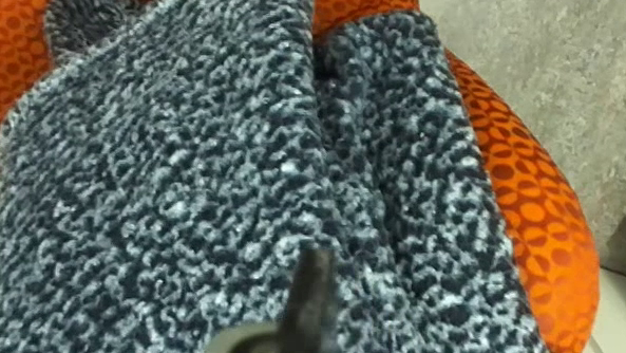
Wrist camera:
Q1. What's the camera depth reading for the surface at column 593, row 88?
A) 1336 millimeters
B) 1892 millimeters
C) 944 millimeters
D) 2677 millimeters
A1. A)

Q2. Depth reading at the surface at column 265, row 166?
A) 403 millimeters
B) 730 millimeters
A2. A)

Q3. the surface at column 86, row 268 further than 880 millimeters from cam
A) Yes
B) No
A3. B)

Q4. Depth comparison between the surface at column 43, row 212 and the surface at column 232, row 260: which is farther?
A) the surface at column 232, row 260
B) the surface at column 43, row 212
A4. B)

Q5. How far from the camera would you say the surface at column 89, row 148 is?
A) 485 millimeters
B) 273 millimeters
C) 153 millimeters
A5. A)

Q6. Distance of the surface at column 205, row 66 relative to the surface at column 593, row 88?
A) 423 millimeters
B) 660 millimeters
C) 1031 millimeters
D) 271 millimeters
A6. C)

